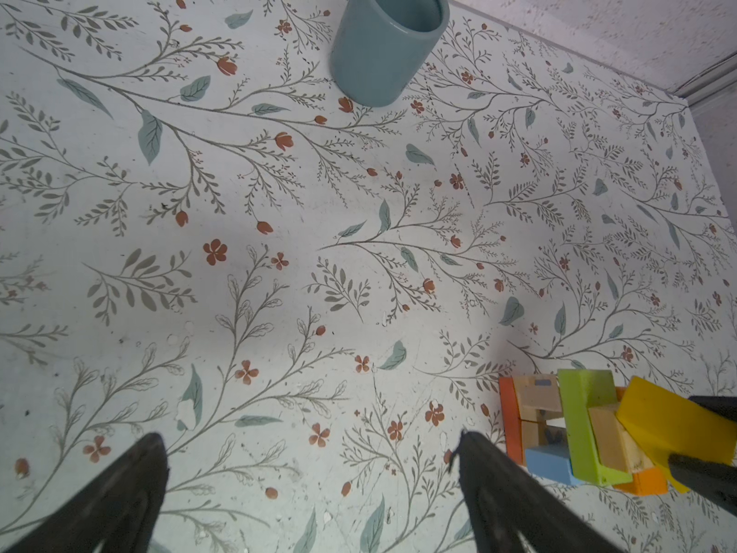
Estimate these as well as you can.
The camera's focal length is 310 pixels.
(1) Camera-to-blue block at 546,462 range, in millimeters?
Solution: 228 millimetres or so.
(2) Give me the range from the camera to the surface at 61,125. In millimeters, please.
Solution: I'd estimate 173 millimetres.
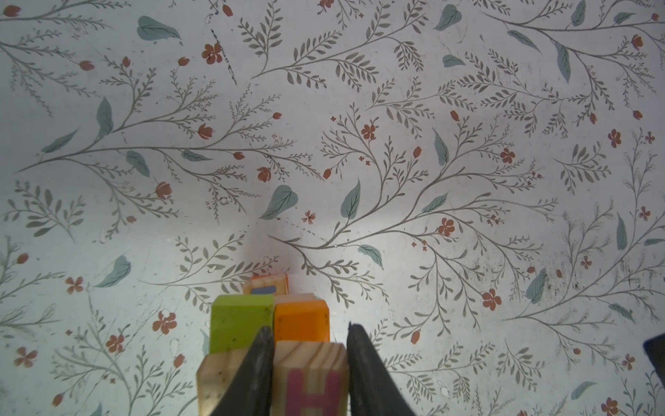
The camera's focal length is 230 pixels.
(3) Camera-to-block at 310,375 range, in millimeters?
Solution: 75 millimetres or so.
(4) Give me the range from the camera to the surface at 223,236. In millimeters, please.
Solution: I'd estimate 186 millimetres.
